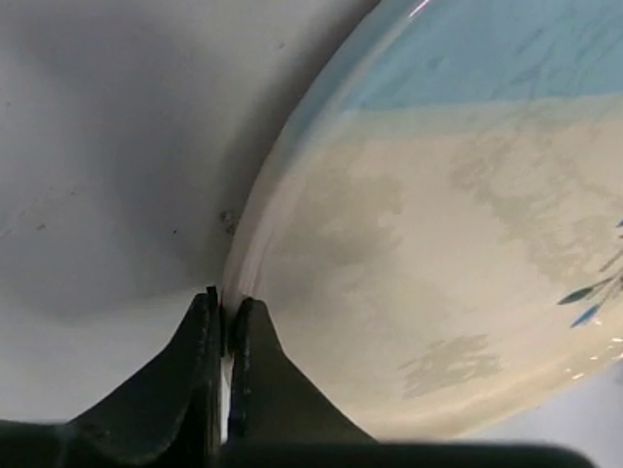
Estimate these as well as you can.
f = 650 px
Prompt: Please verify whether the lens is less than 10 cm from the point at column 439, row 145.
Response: nope

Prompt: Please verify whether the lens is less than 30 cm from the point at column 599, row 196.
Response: yep

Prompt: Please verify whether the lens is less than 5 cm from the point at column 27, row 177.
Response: nope

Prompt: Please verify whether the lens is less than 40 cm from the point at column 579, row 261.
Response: yep

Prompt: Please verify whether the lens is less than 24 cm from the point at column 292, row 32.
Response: yep

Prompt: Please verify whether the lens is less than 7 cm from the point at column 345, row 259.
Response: nope

